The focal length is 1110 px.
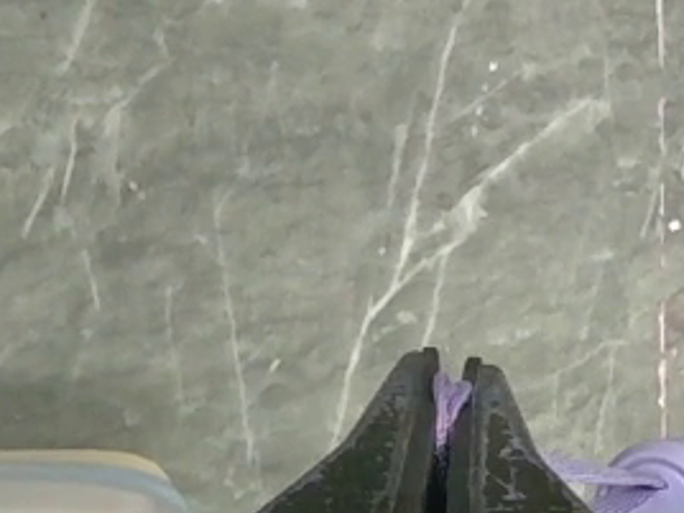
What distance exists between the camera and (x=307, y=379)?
0.43 m

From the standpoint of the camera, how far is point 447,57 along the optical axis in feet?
1.50

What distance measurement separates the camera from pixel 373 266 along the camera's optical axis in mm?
440

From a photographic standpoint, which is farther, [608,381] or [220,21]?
[608,381]

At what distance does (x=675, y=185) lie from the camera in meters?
0.52

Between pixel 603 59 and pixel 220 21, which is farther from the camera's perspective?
pixel 603 59

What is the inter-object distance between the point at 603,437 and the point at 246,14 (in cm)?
24.7

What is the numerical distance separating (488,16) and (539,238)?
0.10 m

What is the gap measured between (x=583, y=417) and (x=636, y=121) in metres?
0.14

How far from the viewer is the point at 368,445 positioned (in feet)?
0.36

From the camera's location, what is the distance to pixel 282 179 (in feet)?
1.38

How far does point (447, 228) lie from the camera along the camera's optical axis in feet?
1.50

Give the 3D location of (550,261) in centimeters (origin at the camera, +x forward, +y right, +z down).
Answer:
(48.3, 9.4, 0.2)

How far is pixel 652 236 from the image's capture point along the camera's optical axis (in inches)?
20.20

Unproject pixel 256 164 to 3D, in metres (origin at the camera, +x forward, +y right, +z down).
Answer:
(0.416, -0.030, -0.034)

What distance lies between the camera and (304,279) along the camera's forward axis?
1.395 ft

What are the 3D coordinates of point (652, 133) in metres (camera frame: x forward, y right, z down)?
(0.513, 0.149, -0.059)

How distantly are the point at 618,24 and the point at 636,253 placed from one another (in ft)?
0.35

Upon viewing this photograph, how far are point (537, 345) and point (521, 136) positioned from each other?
0.09 metres

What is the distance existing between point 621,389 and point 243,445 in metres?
0.19
